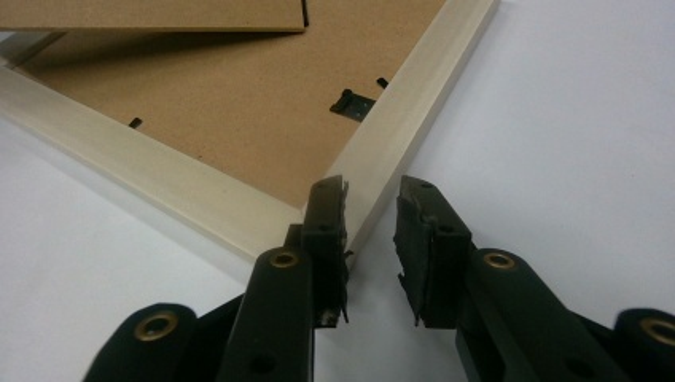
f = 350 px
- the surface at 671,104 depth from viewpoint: 16 centimetres.
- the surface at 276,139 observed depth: 15 centimetres.
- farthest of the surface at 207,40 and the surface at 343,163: The surface at 207,40.
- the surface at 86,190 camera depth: 17 centimetres.
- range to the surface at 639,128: 15 centimetres.
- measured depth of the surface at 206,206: 12 centimetres.
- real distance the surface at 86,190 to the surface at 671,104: 28 centimetres.
